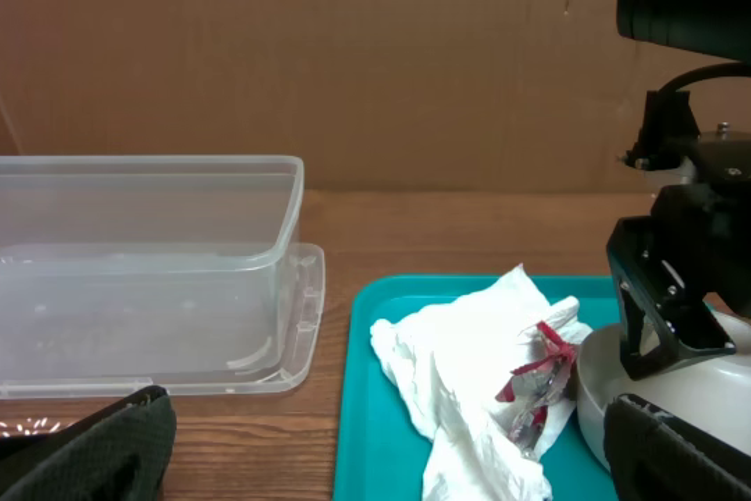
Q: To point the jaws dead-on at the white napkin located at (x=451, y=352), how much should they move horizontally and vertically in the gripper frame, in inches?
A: 1.6 in right / 5.0 in down.
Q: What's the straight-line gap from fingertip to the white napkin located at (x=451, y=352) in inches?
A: Approximately 8.8 in.
